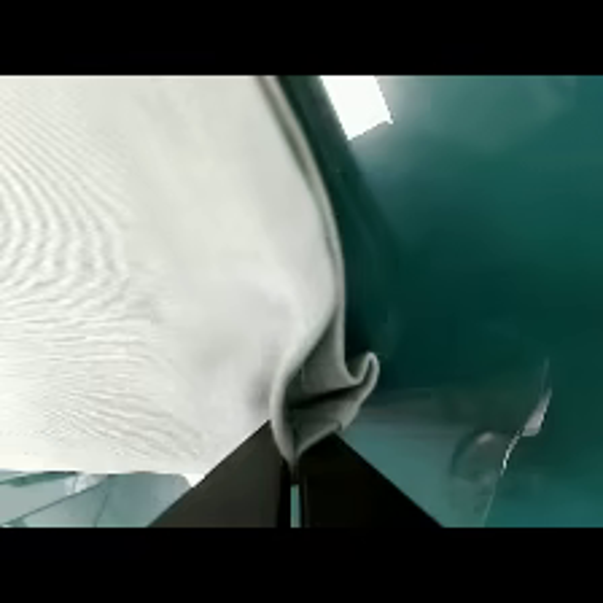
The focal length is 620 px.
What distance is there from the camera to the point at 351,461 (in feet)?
0.43

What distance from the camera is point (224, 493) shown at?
11.6 cm

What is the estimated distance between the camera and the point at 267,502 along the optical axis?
0.365 ft

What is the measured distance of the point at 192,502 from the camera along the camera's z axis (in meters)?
0.11
